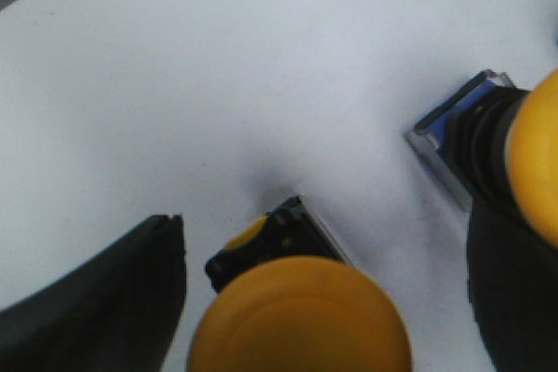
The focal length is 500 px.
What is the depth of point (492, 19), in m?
0.164
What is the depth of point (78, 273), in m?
0.082
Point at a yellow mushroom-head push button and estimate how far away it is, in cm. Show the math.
Location: (300, 325)
Opposite edges: (198, 326), (404, 326)
Size in the image = 404 - 198 = 206 px
Physical size: about 3.5 cm
Depth = focal length * physical size / size in the image = 500 * 3.5 / 206 = 8.5 cm
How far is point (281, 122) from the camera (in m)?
0.158
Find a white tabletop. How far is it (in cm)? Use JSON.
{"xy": [254, 41], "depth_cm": 15.7}
